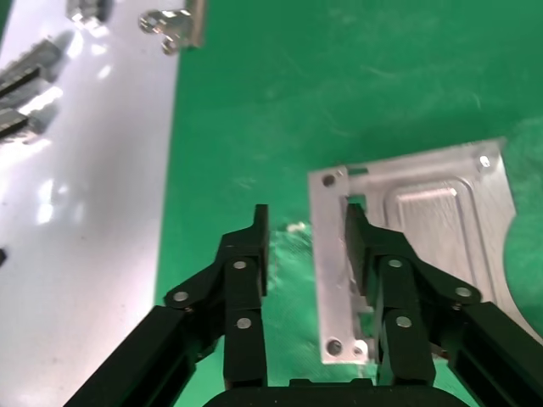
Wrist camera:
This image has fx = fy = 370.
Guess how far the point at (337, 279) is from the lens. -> About 8.7 inches from the camera.
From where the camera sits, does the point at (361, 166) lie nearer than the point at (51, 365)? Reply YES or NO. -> YES
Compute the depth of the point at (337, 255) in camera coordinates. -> Looks like 8.9 inches.
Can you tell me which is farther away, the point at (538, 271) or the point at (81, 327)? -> The point at (81, 327) sits farther back.
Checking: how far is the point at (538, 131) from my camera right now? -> It's roughly 8.5 inches from the lens.
